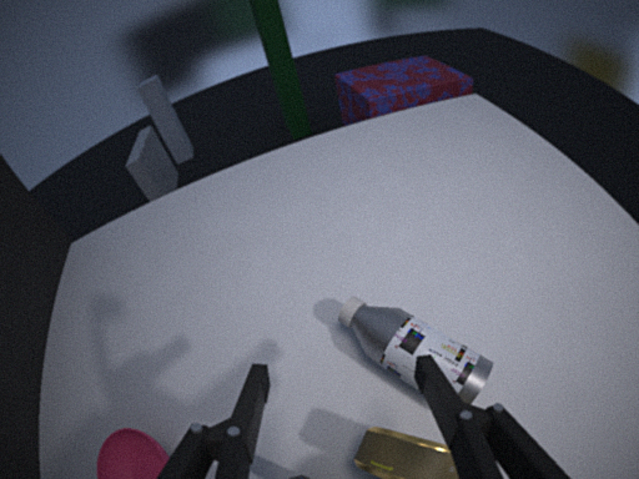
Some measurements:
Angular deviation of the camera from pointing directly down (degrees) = 41
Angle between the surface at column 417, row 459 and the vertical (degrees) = 90
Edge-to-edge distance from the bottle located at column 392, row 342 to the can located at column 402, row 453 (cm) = 3.1
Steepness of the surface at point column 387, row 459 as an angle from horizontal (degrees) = 27
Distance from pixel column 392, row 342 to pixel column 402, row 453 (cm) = 9.8
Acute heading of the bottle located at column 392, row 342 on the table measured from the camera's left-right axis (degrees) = 41
